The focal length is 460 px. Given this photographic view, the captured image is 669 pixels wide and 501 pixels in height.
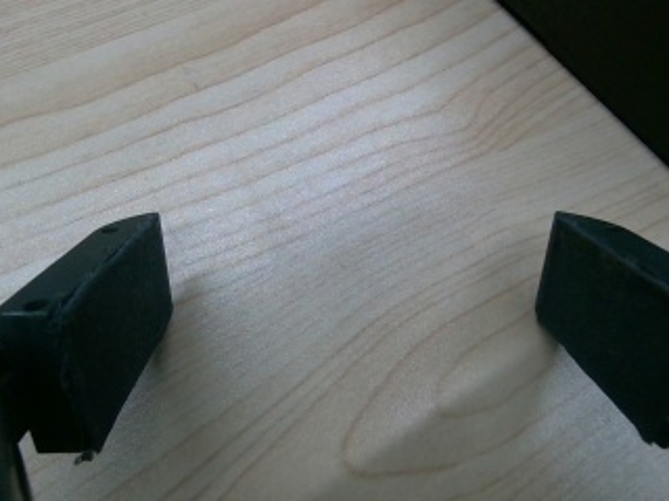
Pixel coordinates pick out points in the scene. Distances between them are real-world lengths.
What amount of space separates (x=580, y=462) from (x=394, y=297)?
49 mm

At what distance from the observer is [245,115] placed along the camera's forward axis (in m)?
0.122

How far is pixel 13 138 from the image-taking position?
11.6 cm

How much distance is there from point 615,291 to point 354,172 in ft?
0.210

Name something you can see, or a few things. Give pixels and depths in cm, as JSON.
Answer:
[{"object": "table", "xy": [320, 157], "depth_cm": 11.7}]

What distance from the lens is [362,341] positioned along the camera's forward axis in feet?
0.322

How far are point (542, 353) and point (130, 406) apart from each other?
87 millimetres

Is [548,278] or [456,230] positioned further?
[456,230]

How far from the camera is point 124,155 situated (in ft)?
0.378

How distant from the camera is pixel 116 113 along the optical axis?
0.395 feet

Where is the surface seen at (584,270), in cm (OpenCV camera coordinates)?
(4.3, 0.3, 7.9)

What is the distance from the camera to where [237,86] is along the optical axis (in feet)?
0.412

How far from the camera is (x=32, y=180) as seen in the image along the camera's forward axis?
0.364ft

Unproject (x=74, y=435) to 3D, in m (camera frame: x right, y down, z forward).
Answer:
(-0.035, 0.025, 0.060)

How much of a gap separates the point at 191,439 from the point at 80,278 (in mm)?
43

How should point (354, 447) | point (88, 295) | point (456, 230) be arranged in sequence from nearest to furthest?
point (88, 295), point (354, 447), point (456, 230)

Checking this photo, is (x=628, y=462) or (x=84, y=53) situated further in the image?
(x=84, y=53)

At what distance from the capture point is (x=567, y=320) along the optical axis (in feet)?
0.278
